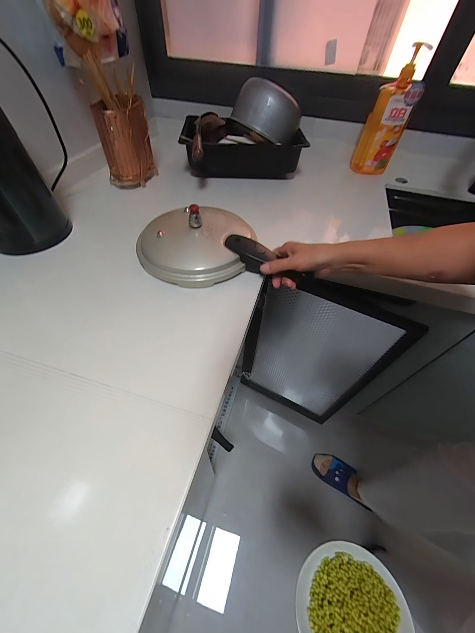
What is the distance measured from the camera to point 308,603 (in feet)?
1.23

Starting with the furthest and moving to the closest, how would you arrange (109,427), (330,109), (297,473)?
(297,473) > (330,109) > (109,427)

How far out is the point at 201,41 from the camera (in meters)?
0.87

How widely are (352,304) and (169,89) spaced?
974 millimetres

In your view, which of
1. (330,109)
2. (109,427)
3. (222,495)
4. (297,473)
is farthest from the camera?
(297,473)

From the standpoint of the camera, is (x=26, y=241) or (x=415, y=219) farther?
(x=415, y=219)

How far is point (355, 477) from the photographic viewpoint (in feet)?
2.91

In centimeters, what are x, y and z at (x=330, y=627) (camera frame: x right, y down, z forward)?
(13.1, 43.9, 34.7)

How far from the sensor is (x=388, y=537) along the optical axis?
800 mm

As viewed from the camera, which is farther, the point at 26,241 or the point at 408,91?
the point at 408,91

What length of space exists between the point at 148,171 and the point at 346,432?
1241mm

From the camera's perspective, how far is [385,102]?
728 mm

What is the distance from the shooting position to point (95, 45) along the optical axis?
55.5 cm

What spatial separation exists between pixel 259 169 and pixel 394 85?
430 millimetres

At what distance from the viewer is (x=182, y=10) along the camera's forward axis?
82.5 cm

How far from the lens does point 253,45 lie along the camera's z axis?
77.4cm

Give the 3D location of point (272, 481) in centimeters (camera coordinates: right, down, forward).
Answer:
(14.0, 66.4, 99.1)

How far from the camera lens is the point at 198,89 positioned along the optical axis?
865mm

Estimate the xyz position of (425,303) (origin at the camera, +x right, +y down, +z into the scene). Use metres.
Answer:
(0.393, -0.028, 0.514)

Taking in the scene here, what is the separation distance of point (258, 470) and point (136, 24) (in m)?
1.60

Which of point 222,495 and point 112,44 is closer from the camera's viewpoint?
point 112,44

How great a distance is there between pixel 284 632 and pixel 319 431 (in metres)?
0.61

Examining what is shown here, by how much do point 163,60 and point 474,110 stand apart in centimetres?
98.1
